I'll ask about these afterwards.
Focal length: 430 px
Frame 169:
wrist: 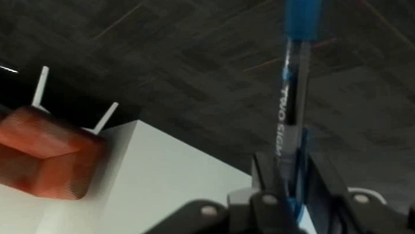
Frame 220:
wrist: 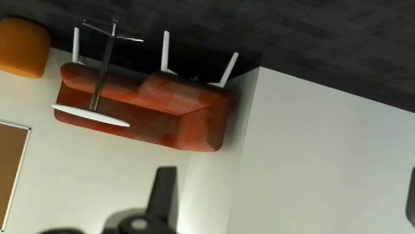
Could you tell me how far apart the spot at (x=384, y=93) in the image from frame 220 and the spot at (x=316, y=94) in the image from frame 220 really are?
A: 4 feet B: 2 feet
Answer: B
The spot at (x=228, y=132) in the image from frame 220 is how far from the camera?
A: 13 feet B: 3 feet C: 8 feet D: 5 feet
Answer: A
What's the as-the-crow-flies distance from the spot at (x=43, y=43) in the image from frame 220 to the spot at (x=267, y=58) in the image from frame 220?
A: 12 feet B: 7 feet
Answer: B
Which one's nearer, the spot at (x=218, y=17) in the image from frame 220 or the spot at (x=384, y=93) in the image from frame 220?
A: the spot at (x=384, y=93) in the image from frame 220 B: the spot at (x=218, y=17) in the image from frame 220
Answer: B
